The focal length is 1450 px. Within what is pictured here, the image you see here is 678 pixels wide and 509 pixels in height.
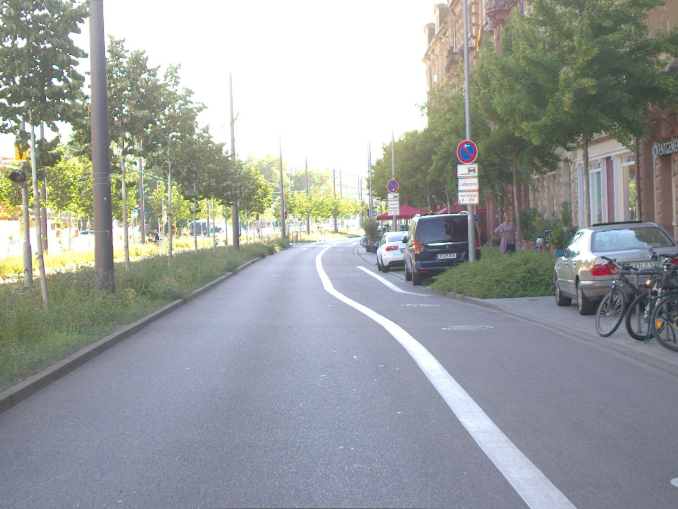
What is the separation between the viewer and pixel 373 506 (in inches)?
322

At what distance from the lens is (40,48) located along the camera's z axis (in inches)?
832

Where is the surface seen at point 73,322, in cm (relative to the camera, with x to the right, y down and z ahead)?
(-355, 90, 1938)

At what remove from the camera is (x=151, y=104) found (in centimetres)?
3094

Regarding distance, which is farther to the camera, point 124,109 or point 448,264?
point 448,264

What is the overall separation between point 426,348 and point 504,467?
9.18m

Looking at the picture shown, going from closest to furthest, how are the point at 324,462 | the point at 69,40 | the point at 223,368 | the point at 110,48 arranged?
the point at 324,462, the point at 223,368, the point at 69,40, the point at 110,48

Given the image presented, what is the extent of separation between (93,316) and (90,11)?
178 inches

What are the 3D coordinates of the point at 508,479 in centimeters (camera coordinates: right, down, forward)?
(106, 139, 911)

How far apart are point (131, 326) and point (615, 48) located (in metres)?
14.0

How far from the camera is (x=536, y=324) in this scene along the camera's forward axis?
23666 millimetres

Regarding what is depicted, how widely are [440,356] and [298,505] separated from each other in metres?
9.34

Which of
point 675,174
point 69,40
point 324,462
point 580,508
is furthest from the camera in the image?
point 675,174

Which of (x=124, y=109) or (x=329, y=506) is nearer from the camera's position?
(x=329, y=506)

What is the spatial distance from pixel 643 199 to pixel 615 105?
1920cm

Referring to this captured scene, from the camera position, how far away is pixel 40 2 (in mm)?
21190

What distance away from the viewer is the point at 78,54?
21.4 meters

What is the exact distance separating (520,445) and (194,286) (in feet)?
85.3

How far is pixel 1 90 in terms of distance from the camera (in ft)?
71.1

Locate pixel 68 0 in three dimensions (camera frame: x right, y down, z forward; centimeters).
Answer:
(-396, -370, 2119)

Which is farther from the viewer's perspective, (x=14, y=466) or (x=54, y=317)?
(x=54, y=317)

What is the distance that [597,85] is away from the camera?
29.0 metres

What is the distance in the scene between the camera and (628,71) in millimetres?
31353
